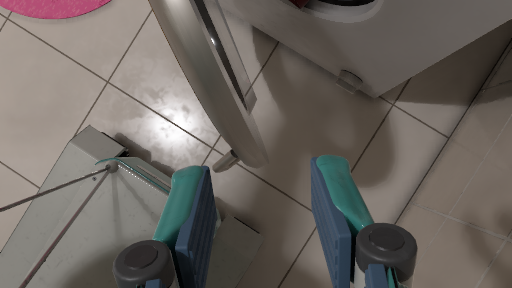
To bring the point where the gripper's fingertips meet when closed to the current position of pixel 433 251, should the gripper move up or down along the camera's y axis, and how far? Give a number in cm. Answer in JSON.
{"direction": "down", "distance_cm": 18.0}

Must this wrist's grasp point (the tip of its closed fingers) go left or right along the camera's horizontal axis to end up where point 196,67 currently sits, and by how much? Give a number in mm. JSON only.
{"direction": "left", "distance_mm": 57}

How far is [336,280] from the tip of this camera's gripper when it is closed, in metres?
0.035

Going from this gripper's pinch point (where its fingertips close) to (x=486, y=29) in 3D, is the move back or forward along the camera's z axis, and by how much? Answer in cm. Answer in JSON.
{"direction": "forward", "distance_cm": 30.6}

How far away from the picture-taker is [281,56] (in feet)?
3.337

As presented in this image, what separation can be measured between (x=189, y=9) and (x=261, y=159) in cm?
21.0

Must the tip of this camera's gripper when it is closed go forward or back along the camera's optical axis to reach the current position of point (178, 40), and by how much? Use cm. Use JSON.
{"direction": "forward", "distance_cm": 21.4}

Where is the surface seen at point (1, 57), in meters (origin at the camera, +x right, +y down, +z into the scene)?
(-0.703, -0.239, 1.068)

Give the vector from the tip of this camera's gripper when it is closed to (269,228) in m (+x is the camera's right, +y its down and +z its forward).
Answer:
(0.033, 0.197, 0.874)

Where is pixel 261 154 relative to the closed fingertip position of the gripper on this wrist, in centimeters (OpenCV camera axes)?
(0.4, -1.1, 33.2)

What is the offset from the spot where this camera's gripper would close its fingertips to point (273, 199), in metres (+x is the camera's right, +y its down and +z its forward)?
(0.043, 0.122, 0.875)

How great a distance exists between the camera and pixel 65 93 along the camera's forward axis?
41.47 inches

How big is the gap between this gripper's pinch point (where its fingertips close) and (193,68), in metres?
0.251

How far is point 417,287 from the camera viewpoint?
71.0cm

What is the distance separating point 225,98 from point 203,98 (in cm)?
2.2

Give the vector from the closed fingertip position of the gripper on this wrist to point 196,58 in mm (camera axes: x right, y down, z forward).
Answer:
(-57, -101, 218)

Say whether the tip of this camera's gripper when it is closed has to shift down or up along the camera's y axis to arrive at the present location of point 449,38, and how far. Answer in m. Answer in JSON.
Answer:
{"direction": "up", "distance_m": 0.161}

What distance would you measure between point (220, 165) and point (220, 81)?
16.0cm

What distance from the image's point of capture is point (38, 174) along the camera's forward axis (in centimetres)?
105.3

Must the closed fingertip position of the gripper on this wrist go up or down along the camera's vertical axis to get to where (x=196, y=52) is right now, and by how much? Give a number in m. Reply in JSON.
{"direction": "up", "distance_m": 0.106}
